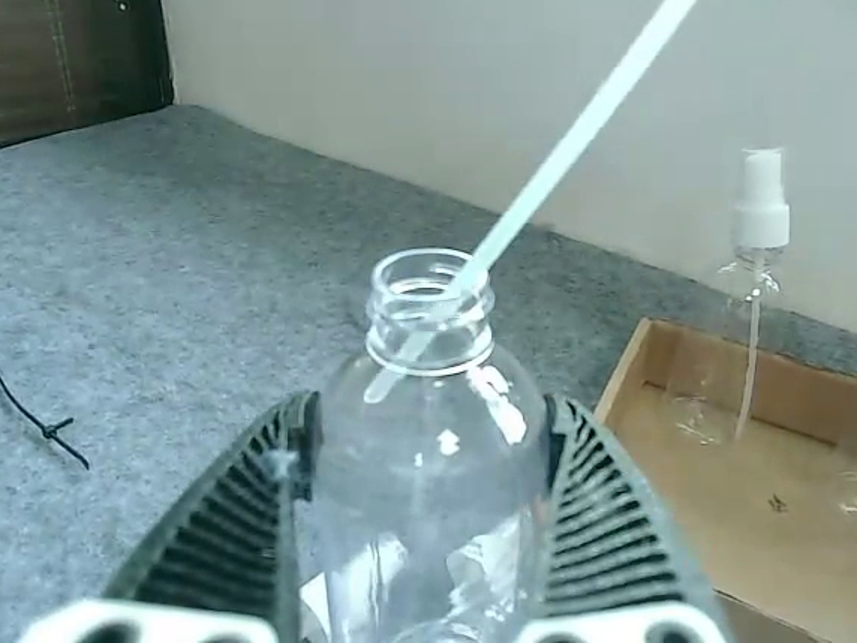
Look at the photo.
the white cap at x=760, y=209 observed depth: 28.3cm
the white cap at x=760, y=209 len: 4.1cm
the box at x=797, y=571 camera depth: 27.8cm
